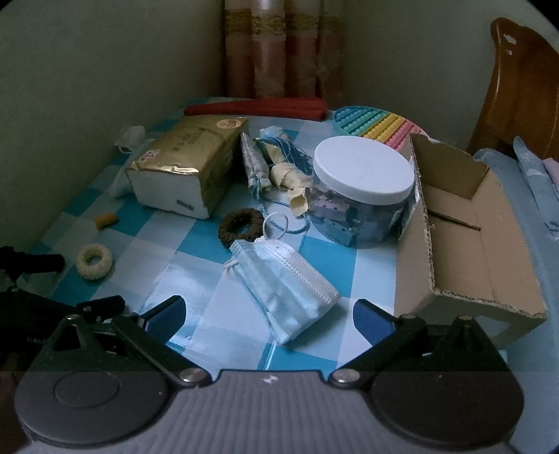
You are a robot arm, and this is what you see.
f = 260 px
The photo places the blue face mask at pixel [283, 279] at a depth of 18.3 cm.
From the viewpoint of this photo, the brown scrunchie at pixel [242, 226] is 25.2 cm away.
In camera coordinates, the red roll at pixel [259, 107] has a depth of 43.6 cm.
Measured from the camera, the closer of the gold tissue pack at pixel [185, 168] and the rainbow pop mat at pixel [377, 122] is the gold tissue pack.
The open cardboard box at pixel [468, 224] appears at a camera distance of 25.5 cm.
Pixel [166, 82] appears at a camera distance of 41.4 cm.
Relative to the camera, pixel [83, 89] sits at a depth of 24.8 cm.
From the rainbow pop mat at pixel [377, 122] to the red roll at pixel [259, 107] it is 22.1 cm.
